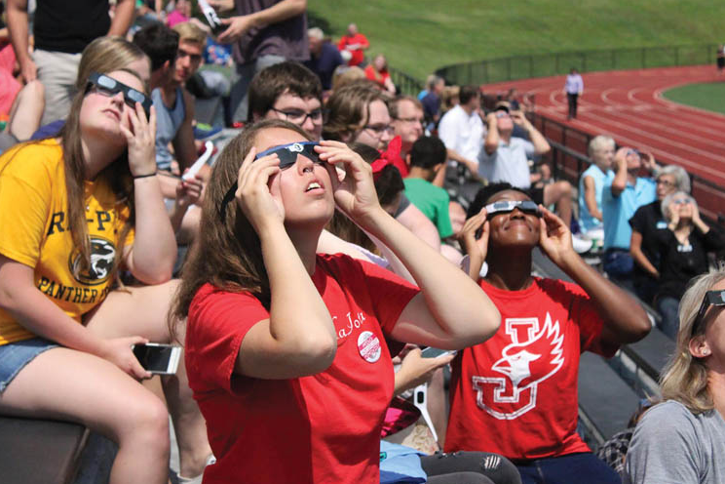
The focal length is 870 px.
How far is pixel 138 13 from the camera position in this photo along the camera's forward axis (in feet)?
52.6

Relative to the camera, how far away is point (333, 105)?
5.52 meters

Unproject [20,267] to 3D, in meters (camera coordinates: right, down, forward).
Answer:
(-1.25, 0.09, 3.17)

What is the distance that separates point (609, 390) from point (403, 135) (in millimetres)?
2459

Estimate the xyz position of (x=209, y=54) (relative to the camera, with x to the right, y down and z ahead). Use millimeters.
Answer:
(-2606, -3185, 14717)

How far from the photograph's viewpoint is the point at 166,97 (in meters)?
5.59

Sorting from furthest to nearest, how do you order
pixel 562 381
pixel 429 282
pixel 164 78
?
pixel 164 78 → pixel 562 381 → pixel 429 282

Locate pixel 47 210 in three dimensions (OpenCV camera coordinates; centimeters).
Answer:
(-120, -12, 330)

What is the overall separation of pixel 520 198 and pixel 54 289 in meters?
2.03

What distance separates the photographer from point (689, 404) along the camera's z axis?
2732 mm

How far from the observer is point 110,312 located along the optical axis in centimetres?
359

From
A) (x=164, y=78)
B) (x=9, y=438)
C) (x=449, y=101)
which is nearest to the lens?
(x=9, y=438)

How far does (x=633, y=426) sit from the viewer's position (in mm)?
3728

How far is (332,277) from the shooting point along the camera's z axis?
255cm

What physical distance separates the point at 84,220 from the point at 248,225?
133 cm

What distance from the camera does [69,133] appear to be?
138 inches

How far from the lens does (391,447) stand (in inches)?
114

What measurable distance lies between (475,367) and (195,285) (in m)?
1.53

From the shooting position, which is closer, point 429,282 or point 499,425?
point 429,282

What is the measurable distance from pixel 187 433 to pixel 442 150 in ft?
10.5

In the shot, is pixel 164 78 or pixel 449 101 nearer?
pixel 164 78

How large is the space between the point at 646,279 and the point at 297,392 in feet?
19.8
